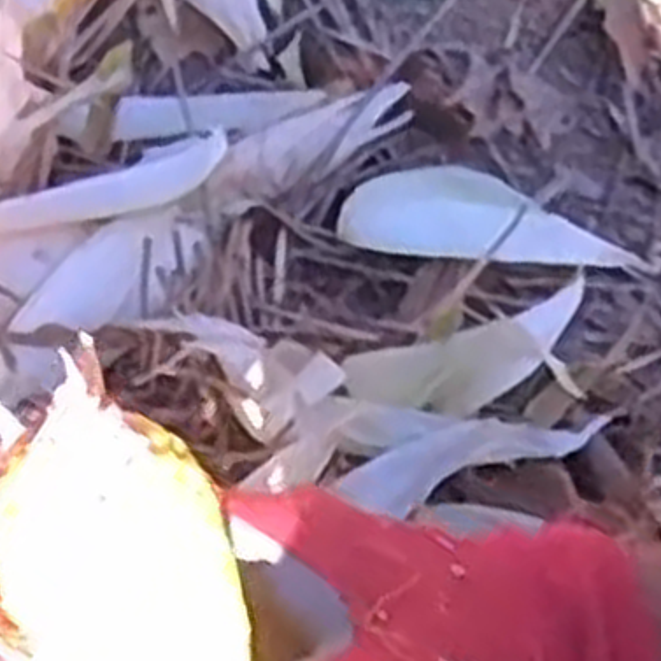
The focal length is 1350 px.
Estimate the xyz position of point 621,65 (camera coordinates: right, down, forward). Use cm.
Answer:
(20.7, -19.1, 99.3)

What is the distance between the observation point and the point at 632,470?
0.835 m

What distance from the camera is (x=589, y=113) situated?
983 millimetres

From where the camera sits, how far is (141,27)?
93.7cm

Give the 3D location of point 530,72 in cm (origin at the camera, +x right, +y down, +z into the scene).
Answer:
(14.1, -18.4, 97.6)

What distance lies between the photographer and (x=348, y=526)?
341 mm

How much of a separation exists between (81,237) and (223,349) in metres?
0.161

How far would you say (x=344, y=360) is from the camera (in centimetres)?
80.5

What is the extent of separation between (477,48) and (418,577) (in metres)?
0.697

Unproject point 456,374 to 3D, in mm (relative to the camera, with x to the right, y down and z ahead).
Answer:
(70, 24, 790)

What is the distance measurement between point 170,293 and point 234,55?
0.258m

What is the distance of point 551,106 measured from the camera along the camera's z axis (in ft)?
3.184

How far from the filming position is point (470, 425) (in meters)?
0.777

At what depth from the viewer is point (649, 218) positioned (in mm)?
957

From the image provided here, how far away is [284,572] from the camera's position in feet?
1.089

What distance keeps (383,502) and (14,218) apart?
27.6cm
